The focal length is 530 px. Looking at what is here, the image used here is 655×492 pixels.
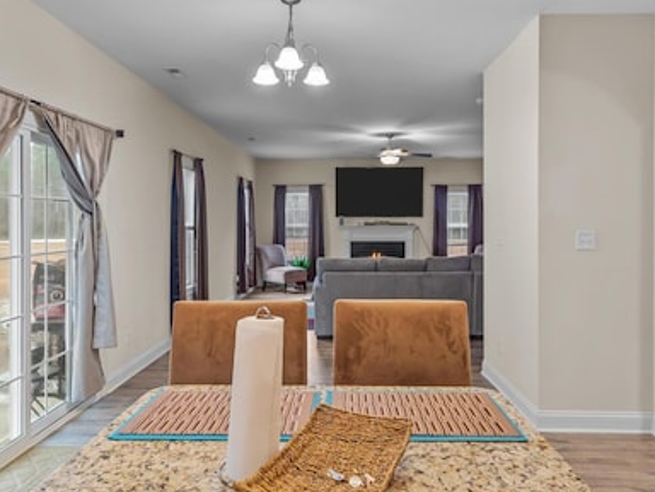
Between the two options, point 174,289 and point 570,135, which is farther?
point 174,289

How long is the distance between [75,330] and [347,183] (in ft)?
22.0

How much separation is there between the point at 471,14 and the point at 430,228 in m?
7.09

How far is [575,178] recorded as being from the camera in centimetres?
324

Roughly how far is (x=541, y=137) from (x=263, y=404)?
2909 millimetres

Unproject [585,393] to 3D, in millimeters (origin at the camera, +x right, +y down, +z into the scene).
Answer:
(1597, 906, 3315)

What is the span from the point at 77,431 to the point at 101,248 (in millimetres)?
1180

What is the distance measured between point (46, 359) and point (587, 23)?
399 centimetres

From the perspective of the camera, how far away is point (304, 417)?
1284 millimetres

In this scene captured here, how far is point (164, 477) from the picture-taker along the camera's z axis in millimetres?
963

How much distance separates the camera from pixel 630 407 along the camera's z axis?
331 centimetres

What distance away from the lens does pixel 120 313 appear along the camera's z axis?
4.17 meters

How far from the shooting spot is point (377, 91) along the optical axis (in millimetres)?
5025

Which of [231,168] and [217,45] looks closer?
[217,45]

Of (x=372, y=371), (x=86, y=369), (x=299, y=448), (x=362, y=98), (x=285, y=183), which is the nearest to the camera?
(x=299, y=448)

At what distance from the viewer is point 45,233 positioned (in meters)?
3.35

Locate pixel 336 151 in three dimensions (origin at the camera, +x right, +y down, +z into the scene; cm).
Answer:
(16, -164, 899)

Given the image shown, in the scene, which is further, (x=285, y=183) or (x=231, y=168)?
(x=285, y=183)

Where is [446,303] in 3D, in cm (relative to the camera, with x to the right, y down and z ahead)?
(41, 20, 185)

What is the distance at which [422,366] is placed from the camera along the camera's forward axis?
1.80 m

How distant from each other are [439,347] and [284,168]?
8683 mm

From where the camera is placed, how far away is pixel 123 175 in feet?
13.7

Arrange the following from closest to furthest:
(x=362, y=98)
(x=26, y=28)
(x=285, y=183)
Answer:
1. (x=26, y=28)
2. (x=362, y=98)
3. (x=285, y=183)
